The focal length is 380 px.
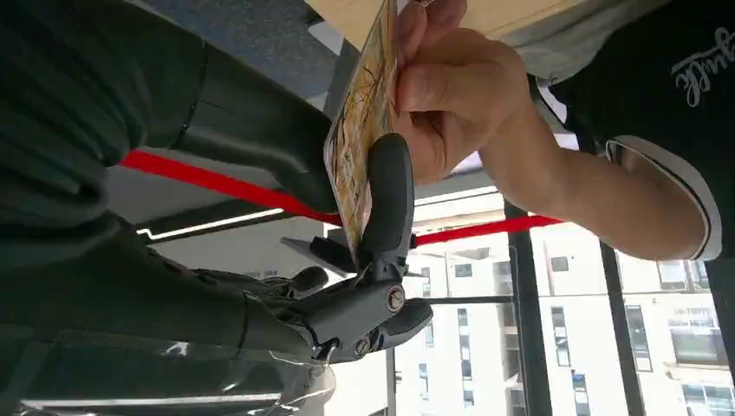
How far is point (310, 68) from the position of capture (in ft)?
6.27

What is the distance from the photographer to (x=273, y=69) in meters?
1.91

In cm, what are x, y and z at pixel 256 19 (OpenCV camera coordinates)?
(-46.5, -80.1, 156.0)

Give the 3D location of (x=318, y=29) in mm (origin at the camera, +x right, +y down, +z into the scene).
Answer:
(-212, -776, 1600)

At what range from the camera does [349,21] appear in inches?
19.89

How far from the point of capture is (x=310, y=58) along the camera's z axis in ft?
6.00

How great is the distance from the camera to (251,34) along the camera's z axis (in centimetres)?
164.2

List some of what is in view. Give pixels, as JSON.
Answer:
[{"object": "patterned card", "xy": [360, 147]}]

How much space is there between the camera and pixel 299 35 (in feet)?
5.48

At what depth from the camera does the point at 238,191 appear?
3.323 feet

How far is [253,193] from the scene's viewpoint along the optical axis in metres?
1.04
